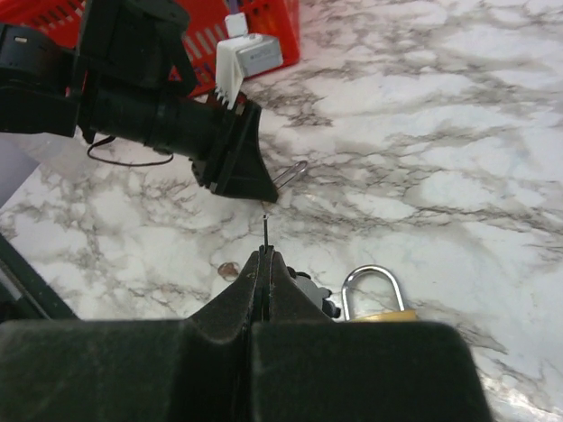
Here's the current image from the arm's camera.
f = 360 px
Of the point at (544,46) and the point at (149,178), the lower depth value goes to the point at (544,46).
From the viewpoint of this photo, the point at (99,259) is 49.9 centimeters away.
The estimated depth of the point at (255,24) from the camera is 48.4 centimeters.
The z-distance from the camera to the point at (222,220) is 44.8 centimeters.
Taking depth into account, the point at (41,154) and the point at (329,87) are 45.6 centimeters apart.
The straight-line distance between the point at (99,259) and the point at (544,46) is 62.0 centimeters.
